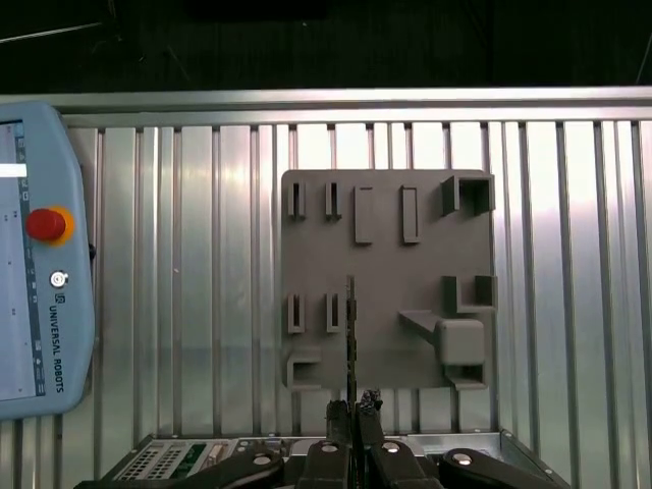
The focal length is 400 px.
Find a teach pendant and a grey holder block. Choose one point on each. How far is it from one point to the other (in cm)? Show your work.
Teach pendant: at (40, 265), depth ~ 37.0 cm
Grey holder block: at (408, 306), depth ~ 39.9 cm
Gap in the image plane ~ 34.9 cm
Depth gap = 39.9 - 37.0 = 2.9 cm
Distance = sqrt(gap in the image plane**2 + depth gap**2) = sqrt(34.9**2 + 2.9**2) = 35.0 cm
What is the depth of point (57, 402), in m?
0.36
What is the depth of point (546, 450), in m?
0.40
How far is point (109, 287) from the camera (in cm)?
40.4
